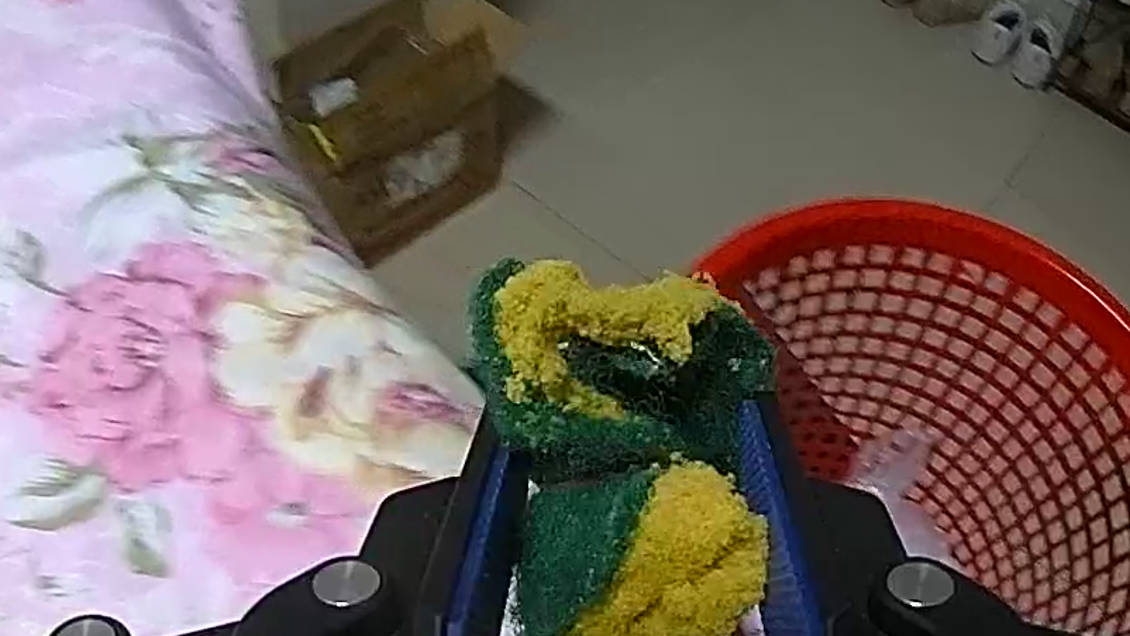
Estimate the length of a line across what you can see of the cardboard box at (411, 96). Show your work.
Physical size: about 29.1 cm
Edges: (368, 12), (467, 202)
Size in pixels = sqrt((467 - 368)^2 + (202 - 12)^2) = 214 px
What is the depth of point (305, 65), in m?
1.036
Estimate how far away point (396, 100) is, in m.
1.007
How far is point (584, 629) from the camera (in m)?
0.091
